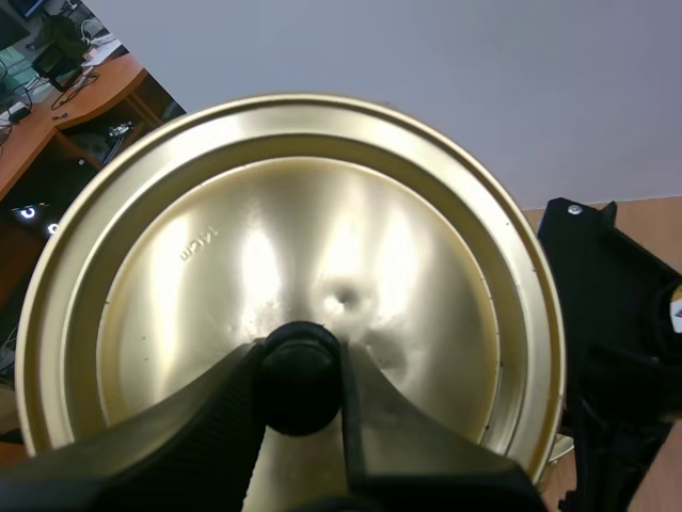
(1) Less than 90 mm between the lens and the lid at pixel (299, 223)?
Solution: no
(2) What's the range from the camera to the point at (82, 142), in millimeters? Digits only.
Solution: 2277
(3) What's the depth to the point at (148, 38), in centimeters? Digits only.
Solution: 44
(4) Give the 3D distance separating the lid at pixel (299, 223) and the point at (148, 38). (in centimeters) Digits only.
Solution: 42
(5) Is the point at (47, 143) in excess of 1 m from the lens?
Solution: yes
